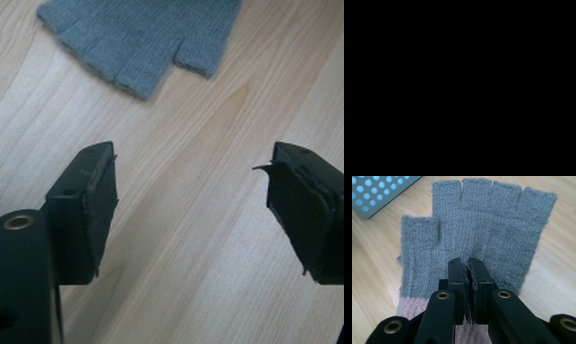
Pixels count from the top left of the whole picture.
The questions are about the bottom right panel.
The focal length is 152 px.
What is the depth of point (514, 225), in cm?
11.9
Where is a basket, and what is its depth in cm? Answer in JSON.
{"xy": [370, 190], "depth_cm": 23.7}
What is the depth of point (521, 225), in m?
0.118
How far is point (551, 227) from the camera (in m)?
0.225
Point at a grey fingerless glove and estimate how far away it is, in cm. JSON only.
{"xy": [485, 228], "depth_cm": 12.6}
